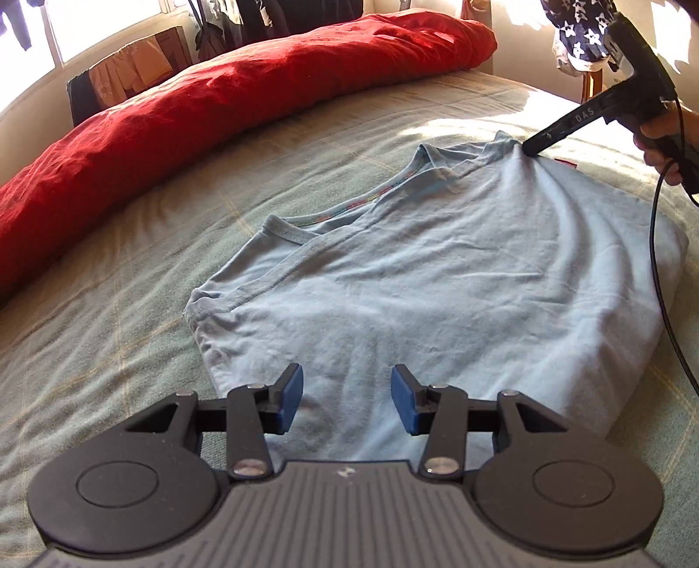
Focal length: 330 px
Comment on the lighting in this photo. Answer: The scene is brightly lit by daylight, with strong sunny patches and soft shadows on the fabric.
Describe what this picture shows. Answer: A light blue garment lies on a bed with a green-grey cover and a rolled red covering, with an open black gripper in the foreground, a hand-held black tool at the garment's edge on the right, and clothes hanging in the background.
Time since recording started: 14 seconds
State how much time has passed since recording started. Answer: 14 seconds have passed since recording started.
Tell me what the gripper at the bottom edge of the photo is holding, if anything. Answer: Its jaws are open with nothing visibly gripped between them, just in front of a light blue garment.
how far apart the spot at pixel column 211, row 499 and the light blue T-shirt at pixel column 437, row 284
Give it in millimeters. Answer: 169
